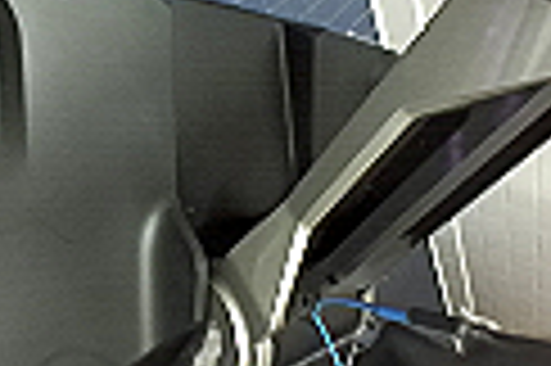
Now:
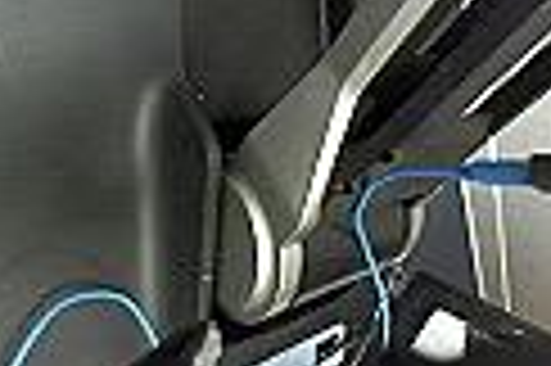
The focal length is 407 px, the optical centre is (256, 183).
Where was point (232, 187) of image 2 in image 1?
[217, 292]
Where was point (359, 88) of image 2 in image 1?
[310, 226]
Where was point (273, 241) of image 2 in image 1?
[250, 338]
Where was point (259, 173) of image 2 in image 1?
[238, 282]
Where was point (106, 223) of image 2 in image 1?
[114, 325]
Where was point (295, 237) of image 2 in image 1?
[267, 335]
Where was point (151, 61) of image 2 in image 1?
[152, 192]
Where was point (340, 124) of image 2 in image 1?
[298, 254]
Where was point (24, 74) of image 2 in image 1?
[55, 217]
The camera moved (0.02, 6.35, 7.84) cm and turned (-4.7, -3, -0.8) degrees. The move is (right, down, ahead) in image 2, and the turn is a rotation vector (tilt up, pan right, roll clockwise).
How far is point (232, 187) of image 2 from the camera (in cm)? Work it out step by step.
In image 1: (217, 292)
Lens distortion: small
Without the rotation = (217, 292) rotated by (4.7, 3, 0.8) degrees = (238, 256)
Shift in y = 256 − 187 = 69 px
Pixels from centre = 256 − 183 = 73 px
Depth = (focal length × move down − pixels from centre × move ahead) ÷ shift = (407 × 6.35 − 73 × 7.84) ÷ 69 = (2584.45 − 572.32) ÷ 69 = 2012.13 ÷ 69 = 29.2 cm
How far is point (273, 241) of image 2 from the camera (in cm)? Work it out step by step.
In image 1: (250, 338)
Lens distortion: small
Without the rotation = (250, 338) rotated by (4.7, 3, 0.8) degrees = (269, 301)
Shift in y = 301 − 241 = 60 px
Pixels from centre = 301 − 183 = 118 px
Depth = (focal length × move down − pixels from centre × move ahead) ÷ shift = (407 × 6.35 − 118 × 7.84) ÷ 60 = (2584.45 − 925.12) ÷ 60 = 1659.33 ÷ 60 = 27.7 cm
